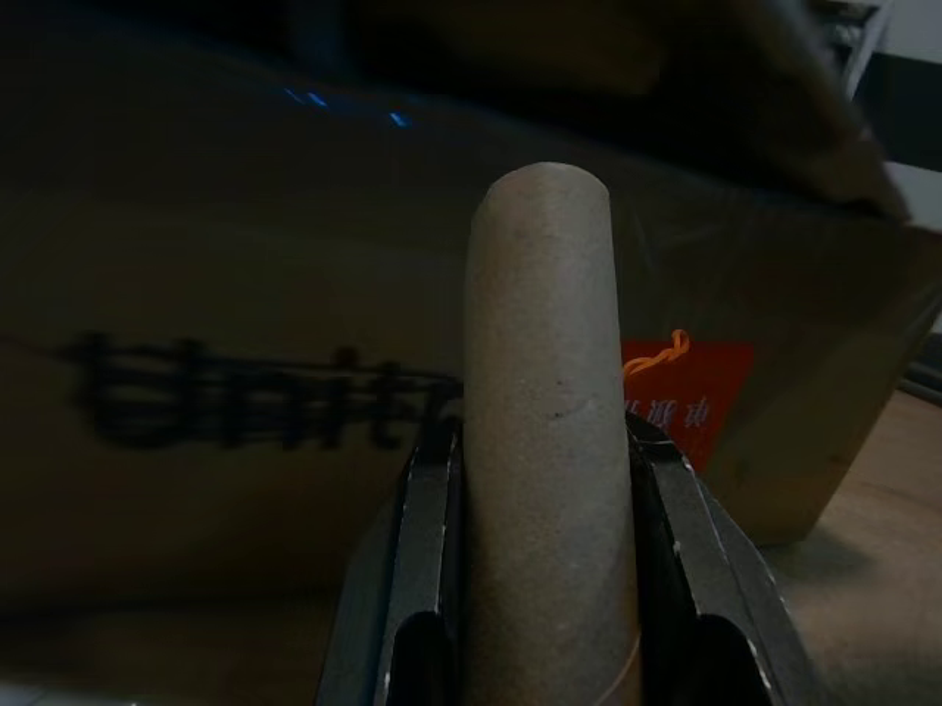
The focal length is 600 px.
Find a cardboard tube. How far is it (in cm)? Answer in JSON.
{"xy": [551, 639], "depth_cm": 6.8}
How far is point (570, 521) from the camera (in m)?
0.072
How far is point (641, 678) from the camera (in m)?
0.069
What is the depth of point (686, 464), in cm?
7.9
